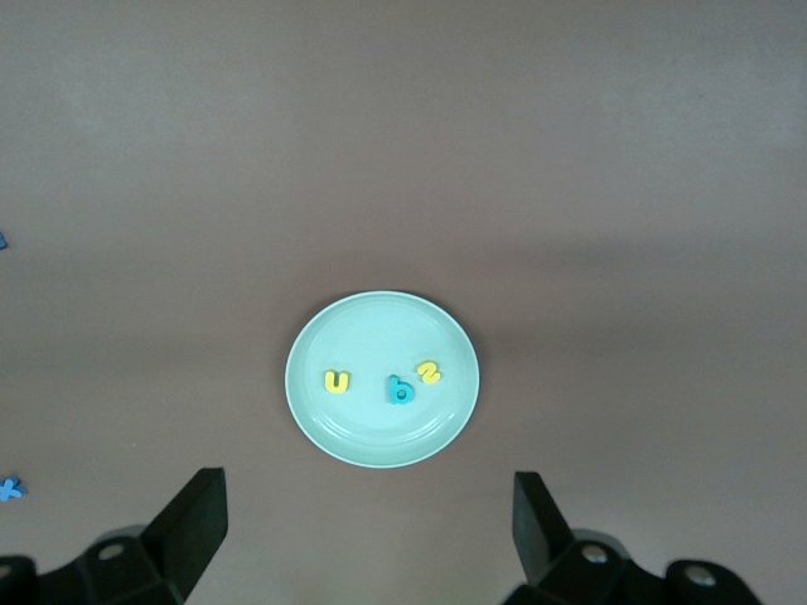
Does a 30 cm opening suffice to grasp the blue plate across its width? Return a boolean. True
